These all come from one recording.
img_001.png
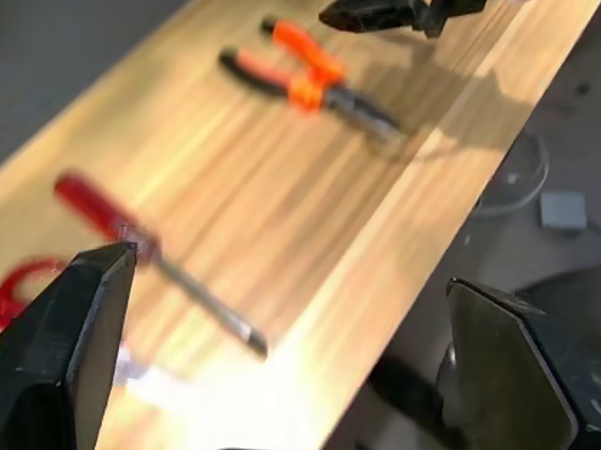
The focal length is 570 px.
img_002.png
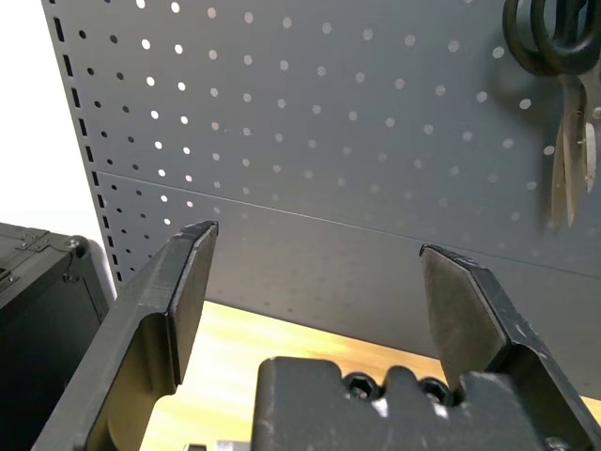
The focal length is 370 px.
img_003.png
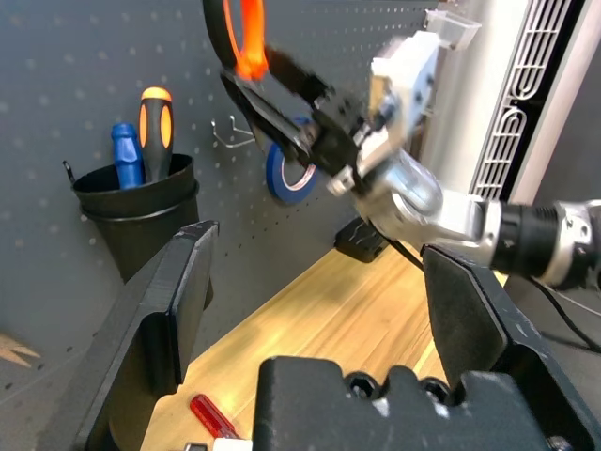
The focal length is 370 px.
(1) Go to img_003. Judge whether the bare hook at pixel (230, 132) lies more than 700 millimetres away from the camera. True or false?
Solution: False
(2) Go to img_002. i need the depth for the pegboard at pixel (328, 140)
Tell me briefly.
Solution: 245 millimetres, roughly.
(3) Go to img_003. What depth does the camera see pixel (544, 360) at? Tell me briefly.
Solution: Approximately 74 millimetres.
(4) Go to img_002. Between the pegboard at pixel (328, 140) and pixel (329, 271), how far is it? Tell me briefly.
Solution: Straight line: 113 millimetres.
